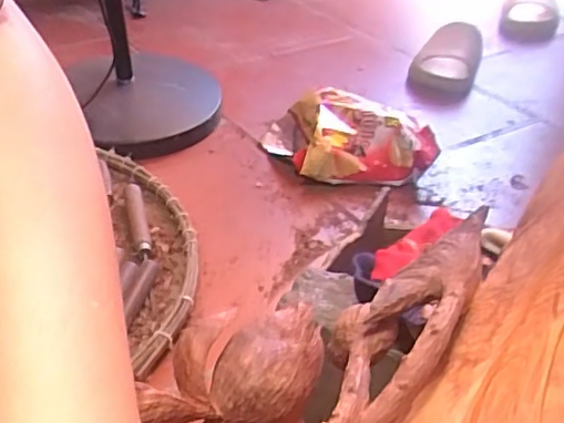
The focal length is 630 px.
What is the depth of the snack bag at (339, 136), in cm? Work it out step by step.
Endpoints: (271, 122), (420, 177)
Actual size: about 20.6 cm
Size in pixels = sqrt((420 - 271)^2 + (177 - 122)^2) = 159 px
Depth = focal length * actual size / size in pixels = 630 * 20.6 / 159 = 81.6 cm
